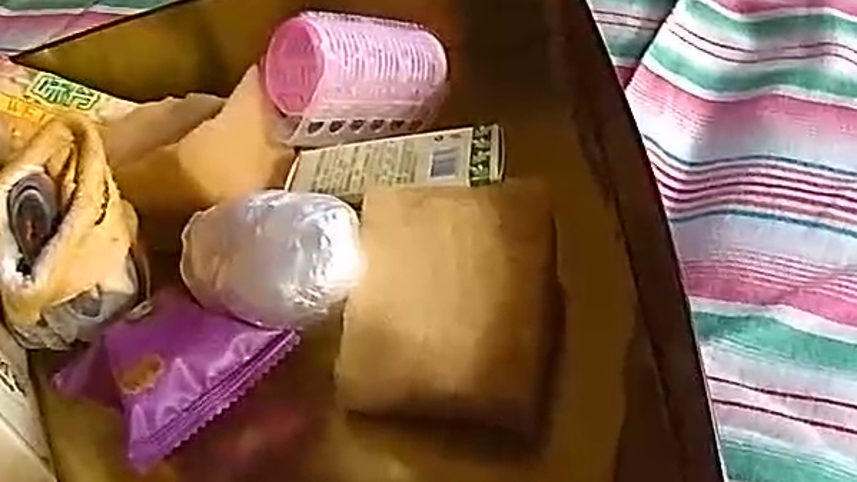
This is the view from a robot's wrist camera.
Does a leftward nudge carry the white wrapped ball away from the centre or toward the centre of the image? away from the centre
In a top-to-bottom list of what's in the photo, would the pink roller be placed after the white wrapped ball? no
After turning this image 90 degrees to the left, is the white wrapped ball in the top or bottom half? bottom
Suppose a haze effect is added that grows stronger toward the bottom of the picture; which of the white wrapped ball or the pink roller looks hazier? the white wrapped ball
